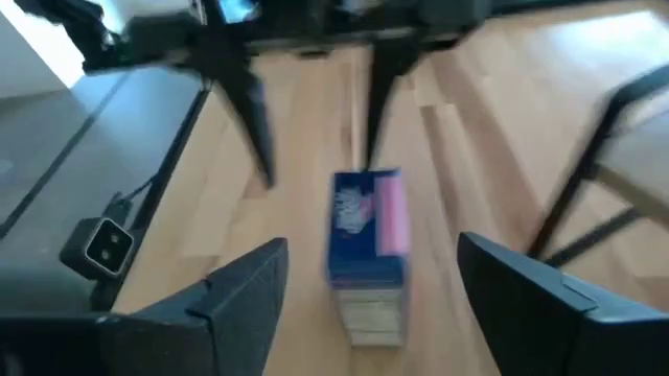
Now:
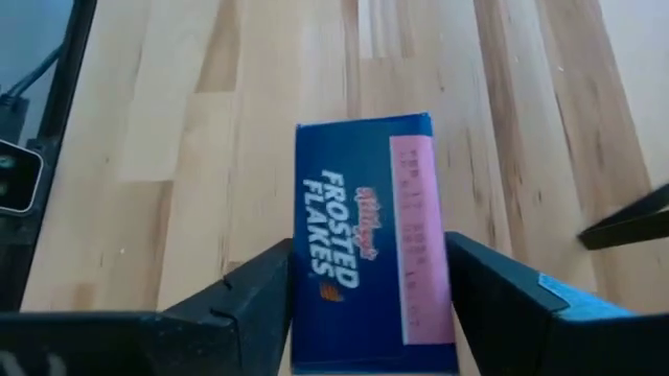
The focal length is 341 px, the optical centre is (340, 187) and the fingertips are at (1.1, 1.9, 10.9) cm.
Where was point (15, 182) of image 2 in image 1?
[115, 252]
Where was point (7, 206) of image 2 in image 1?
[107, 267]
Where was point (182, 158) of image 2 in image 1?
[229, 239]
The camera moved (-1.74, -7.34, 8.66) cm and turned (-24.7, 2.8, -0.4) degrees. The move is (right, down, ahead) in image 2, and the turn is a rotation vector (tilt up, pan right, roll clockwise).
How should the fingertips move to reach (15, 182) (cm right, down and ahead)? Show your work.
In image 1: (115, 252)
Lens distortion: small
With the camera's turn undone = (115, 252) rotated by (24.7, -2.8, 0.4) degrees = (87, 100)
Shift in y = 100 − 182 = -82 px
Pixels from centre = 100 − 187 = -87 px
Depth = (focal length × move down − pixels from centre × move ahead) ÷ shift = (341 × (-7.34) − (-87) × 8.66) ÷ (-82) = (-2502.94 − (-753.42)) ÷ (-82) = -1749.52 ÷ (-82) = 21.3 cm
Right of the camera ≈ -20.7 cm
Down from the camera ≈ -0.4 cm
From the fingertips = (right, down, depth) − fingertips = (-20.7, -0.4, 21.3) − (1.1, 1.9, 10.9) = (-21.8, -2.3, 10.4) cm
Between the fingers? no
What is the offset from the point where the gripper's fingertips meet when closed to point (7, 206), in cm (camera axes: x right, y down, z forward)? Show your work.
In image 1: (107, 267)
Lens distortion: small
With the camera's turn undone = (107, 267) rotated by (24.7, -2.8, 0.4) degrees = (83, 116)
Shift in y = 116 − 206 = -90 px
Pixels from centre = 116 − 187 = -71 px
Depth = (focal length × move down − pixels from centre × move ahead) ÷ shift = (341 × (-7.34) − (-71) × 8.66) ÷ (-90) = (-2502.94 − (-614.86)) ÷ (-90) = -1888.08 ÷ (-90) = 21.0 cm
Right of the camera ≈ -20.8 cm
Down from the camera ≈ 1.1 cm
From the fingertips = (right, down, depth) − fingertips = (-20.8, 1.1, 21.0) − (1.1, 1.9, 10.9) = (-21.9, -0.8, 10.1) cm
Between the fingers? no
